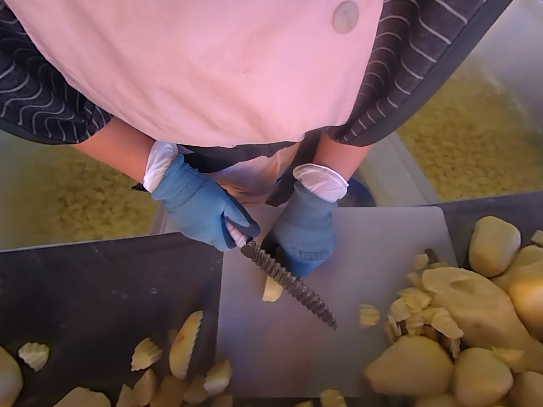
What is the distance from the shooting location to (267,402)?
299 mm

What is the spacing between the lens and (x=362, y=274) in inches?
13.70

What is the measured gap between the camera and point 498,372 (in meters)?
0.239

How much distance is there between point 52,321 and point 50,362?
0.172 feet

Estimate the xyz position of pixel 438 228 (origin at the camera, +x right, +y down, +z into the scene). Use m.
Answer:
(0.265, 0.039, 0.370)

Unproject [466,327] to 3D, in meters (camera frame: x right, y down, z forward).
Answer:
(0.243, 0.155, 0.290)

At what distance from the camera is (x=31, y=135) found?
193mm

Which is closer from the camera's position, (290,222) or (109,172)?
(290,222)

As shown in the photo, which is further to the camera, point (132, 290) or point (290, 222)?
point (132, 290)

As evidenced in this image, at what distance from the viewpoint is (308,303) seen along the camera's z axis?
0.289m

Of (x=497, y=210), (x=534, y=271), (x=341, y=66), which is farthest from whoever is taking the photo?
(x=497, y=210)

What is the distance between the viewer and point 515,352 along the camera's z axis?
0.254 meters

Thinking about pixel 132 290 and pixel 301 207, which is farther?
pixel 132 290

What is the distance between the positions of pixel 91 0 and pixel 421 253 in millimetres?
442

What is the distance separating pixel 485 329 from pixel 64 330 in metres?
0.549

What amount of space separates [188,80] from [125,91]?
54 millimetres

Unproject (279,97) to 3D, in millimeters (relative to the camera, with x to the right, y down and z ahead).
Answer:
(6, -76, 167)

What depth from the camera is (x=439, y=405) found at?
0.830 ft

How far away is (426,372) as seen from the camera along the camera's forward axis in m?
0.277

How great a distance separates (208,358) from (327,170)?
293mm

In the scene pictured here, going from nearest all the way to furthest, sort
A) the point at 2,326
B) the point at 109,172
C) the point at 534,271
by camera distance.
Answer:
the point at 534,271, the point at 2,326, the point at 109,172

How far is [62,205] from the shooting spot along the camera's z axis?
0.770 m

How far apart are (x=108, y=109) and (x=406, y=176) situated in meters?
0.663
